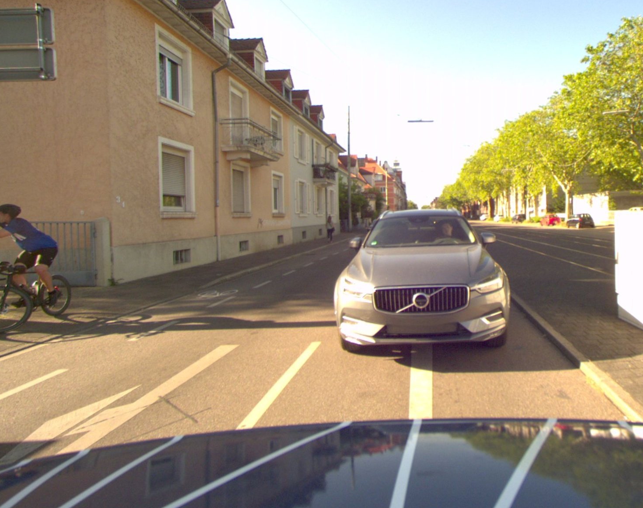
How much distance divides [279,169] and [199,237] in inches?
313

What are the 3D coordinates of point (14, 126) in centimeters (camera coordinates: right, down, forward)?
(-681, -302, 1099)

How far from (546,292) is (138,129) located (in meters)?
10.7

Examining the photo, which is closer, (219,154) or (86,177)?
(86,177)

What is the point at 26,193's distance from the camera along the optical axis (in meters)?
11.1

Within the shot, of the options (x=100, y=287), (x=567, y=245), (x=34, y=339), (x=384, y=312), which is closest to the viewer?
(x=384, y=312)

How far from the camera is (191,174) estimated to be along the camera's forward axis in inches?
543

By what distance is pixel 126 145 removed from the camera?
11.2m

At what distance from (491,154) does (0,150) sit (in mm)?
68756

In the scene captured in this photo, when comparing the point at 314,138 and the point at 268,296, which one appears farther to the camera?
the point at 314,138

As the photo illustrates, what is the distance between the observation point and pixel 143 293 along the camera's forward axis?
1063cm

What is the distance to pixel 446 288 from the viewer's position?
3782mm

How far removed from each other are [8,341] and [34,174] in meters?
5.45

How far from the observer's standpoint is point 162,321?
794 cm

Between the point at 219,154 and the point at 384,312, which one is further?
the point at 219,154

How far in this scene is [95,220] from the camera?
35.4 ft

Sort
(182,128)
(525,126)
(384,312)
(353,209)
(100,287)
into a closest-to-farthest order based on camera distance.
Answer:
(384,312) → (100,287) → (182,128) → (353,209) → (525,126)

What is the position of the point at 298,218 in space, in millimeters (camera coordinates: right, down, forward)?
(-1060, -2106, 24322)

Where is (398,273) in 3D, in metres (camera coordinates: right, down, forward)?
(0.87, 0.21, 4.35)

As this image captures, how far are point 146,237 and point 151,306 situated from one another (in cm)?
325

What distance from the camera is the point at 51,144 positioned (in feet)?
35.5

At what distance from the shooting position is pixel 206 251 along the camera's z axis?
14.7 m

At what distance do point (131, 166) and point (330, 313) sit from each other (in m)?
8.92
